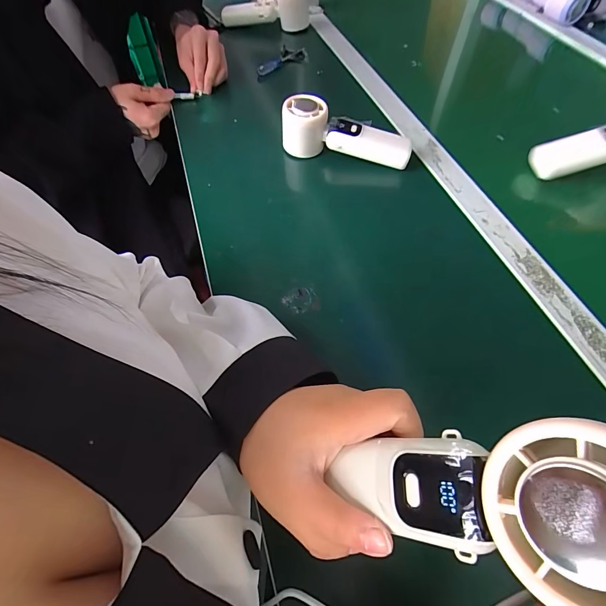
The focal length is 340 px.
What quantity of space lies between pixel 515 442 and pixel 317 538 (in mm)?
111

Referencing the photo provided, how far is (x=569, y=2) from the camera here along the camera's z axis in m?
0.66

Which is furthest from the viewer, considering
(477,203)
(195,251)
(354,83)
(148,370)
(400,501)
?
(195,251)

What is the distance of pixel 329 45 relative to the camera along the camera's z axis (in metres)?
0.65

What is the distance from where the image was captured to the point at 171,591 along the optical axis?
0.14 m

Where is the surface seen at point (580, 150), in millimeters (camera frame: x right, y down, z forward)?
(330, -181, 408)

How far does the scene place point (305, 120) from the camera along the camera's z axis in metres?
0.41

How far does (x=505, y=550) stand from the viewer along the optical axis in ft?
0.37

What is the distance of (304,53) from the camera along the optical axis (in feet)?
2.06

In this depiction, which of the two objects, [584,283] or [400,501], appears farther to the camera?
[584,283]

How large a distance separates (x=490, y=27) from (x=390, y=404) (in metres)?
1.12

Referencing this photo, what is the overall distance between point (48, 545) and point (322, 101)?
466 millimetres

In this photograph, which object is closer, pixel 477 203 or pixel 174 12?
pixel 477 203

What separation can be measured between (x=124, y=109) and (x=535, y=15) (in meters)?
0.83

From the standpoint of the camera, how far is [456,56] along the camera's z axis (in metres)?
0.98

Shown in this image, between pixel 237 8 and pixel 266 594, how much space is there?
0.88m

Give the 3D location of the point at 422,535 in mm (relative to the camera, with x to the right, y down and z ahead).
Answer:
(51, 99, 147)

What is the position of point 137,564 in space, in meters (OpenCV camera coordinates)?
(-0.068, 0.107, 0.141)

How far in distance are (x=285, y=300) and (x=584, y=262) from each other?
0.47 metres

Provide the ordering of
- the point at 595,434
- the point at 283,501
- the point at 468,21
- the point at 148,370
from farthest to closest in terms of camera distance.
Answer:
the point at 468,21, the point at 148,370, the point at 283,501, the point at 595,434

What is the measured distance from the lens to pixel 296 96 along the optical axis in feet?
1.46

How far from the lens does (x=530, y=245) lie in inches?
14.58

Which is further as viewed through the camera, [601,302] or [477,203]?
[601,302]
